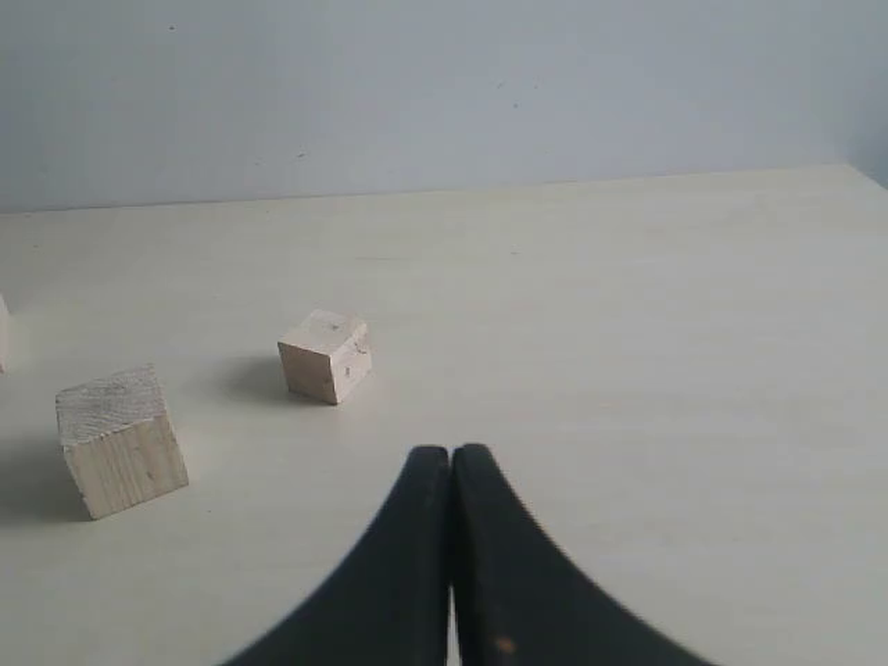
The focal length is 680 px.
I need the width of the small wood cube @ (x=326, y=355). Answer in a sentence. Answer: A grasp on the small wood cube @ (x=326, y=355) requires a jaw opening of about 0.056 metres.
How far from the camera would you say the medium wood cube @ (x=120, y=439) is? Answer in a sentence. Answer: The z-distance from the camera to the medium wood cube @ (x=120, y=439) is 0.339 metres.
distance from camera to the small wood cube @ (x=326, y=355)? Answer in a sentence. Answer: The camera is separated from the small wood cube @ (x=326, y=355) by 0.400 metres.
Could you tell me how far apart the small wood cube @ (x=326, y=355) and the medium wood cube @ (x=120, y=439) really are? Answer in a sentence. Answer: The estimated distance from the medium wood cube @ (x=120, y=439) to the small wood cube @ (x=326, y=355) is 0.115 metres.
